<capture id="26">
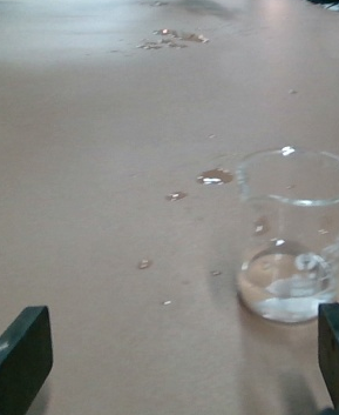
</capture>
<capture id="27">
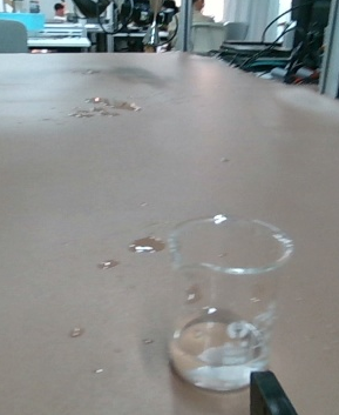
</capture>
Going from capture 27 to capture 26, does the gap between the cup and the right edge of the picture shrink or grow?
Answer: shrink
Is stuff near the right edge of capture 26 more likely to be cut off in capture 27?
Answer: no
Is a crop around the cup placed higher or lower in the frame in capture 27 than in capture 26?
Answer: lower
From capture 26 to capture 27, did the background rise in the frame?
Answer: no
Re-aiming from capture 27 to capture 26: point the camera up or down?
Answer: down
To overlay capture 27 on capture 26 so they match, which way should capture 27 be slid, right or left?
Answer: right
